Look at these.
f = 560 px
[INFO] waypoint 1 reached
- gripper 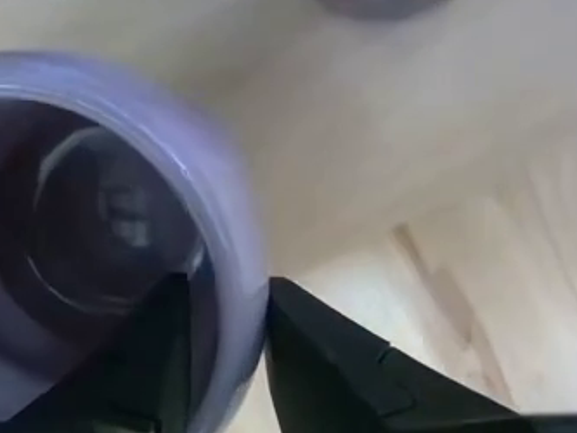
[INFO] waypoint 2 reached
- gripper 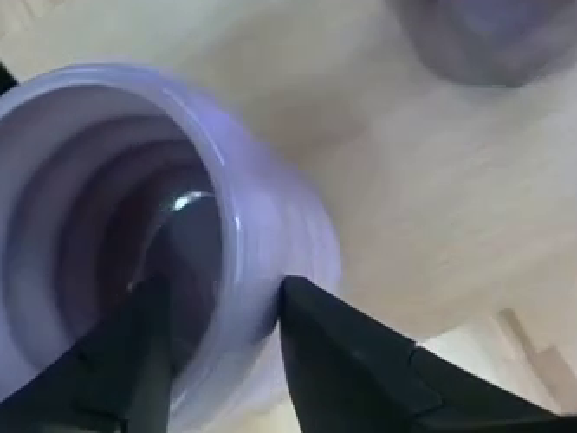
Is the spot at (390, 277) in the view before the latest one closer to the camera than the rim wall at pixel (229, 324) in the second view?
No.
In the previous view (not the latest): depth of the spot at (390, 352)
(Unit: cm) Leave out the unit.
7.9
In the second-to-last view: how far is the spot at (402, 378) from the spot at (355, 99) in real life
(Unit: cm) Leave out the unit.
13.9
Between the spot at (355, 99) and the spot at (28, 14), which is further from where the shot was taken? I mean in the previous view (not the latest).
spot at (28, 14)
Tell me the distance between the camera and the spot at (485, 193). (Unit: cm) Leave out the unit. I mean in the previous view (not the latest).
23.5
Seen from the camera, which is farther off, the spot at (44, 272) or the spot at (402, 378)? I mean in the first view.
spot at (44, 272)
